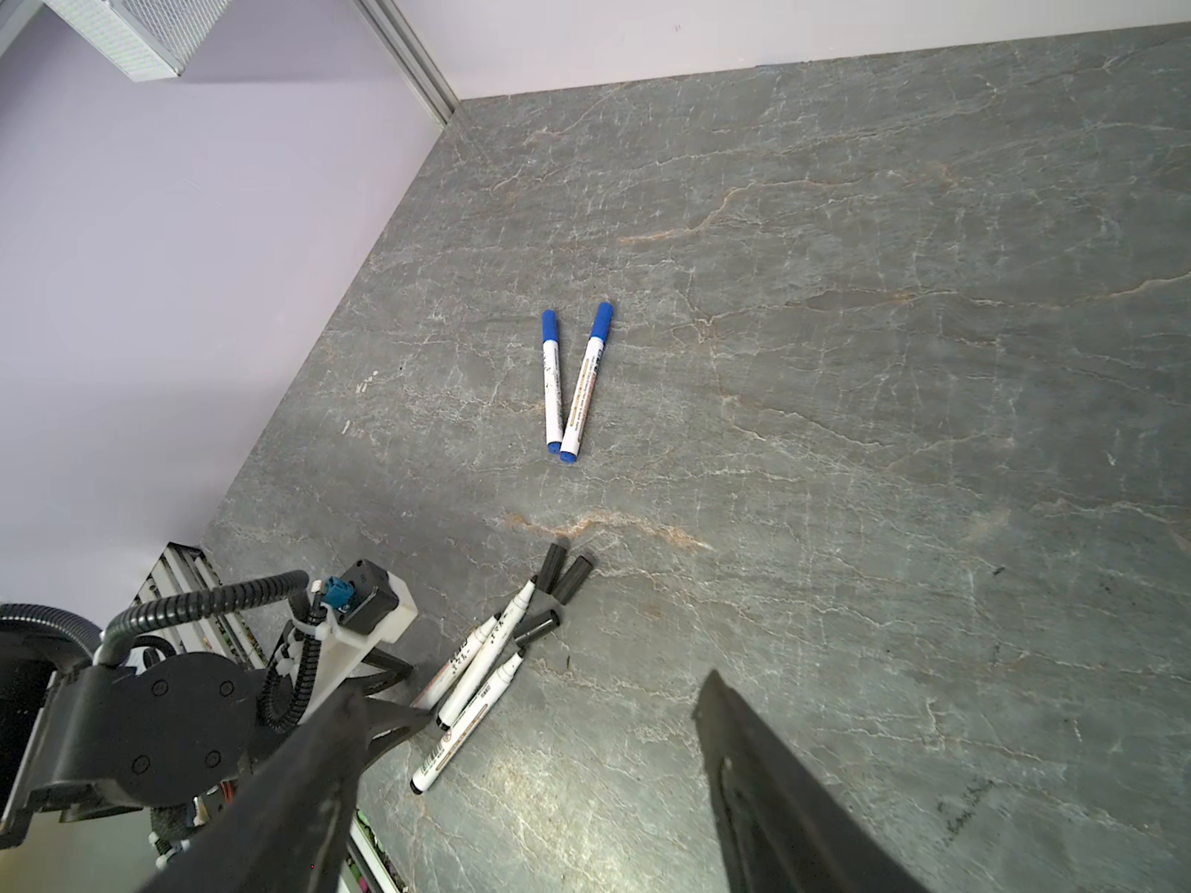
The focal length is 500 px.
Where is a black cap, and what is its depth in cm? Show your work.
Location: (585, 562)
Edge pixels: (557, 600), (592, 553)
Size in the image = √((592 - 557)² + (600 - 553)²) = 59 px
Physical size ≈ 4.1 cm
Depth = focal length × physical size / size in the image = 500 × 4.1 / 59 = 34.7 cm
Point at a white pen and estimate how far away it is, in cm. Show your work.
Location: (496, 686)
Edge pixels: (413, 790), (521, 652)
Size in the image = √((521 - 413)² + (790 - 652)²) = 175 px
Physical size ≈ 12.5 cm
Depth = focal length × physical size / size in the image = 500 × 12.5 / 175 = 35.7 cm
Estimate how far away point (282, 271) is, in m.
0.673
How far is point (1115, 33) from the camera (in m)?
0.323
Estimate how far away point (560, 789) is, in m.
0.325
